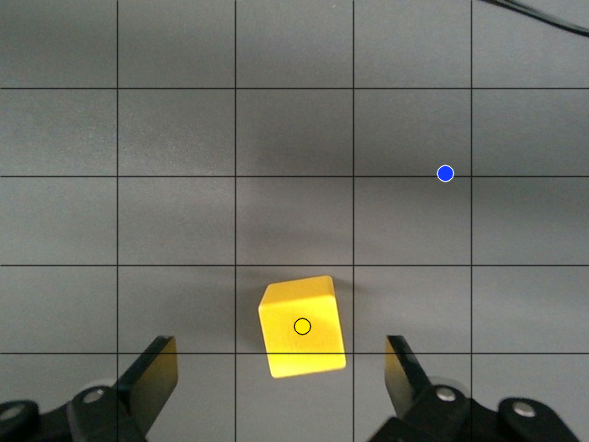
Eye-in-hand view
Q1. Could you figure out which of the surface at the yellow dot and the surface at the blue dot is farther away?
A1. surface at the blue dot

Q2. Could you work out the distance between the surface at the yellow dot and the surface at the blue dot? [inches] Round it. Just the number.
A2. 6

